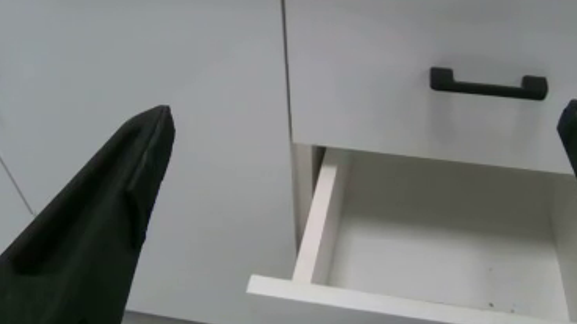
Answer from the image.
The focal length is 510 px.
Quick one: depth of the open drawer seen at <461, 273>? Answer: 61.8 cm or so.
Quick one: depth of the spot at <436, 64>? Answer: 44.5 cm or so.
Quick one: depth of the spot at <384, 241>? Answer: 65.7 cm or so.
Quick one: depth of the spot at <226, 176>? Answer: 60.2 cm or so.
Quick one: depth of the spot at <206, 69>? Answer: 50.5 cm or so.
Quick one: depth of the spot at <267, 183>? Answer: 59.5 cm or so.
